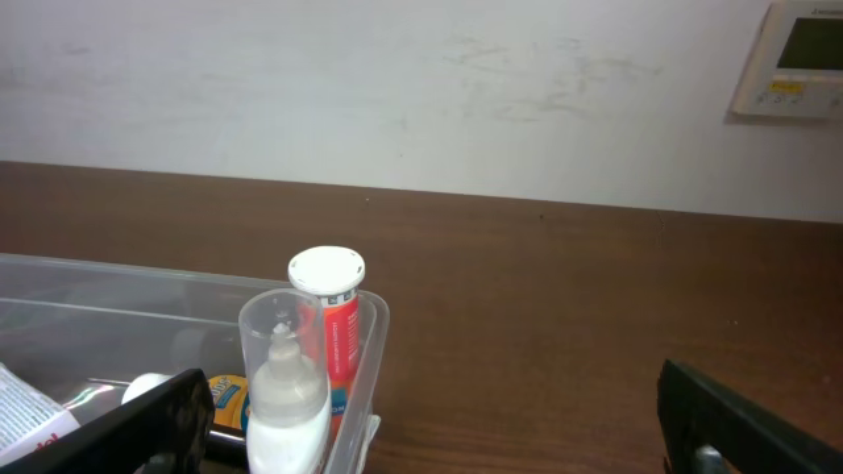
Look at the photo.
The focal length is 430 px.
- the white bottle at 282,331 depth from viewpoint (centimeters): 15
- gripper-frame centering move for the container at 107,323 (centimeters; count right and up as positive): -20, -9
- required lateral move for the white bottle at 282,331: left
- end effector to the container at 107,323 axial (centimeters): 15
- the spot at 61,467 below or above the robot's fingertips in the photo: below
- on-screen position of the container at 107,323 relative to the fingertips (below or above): above
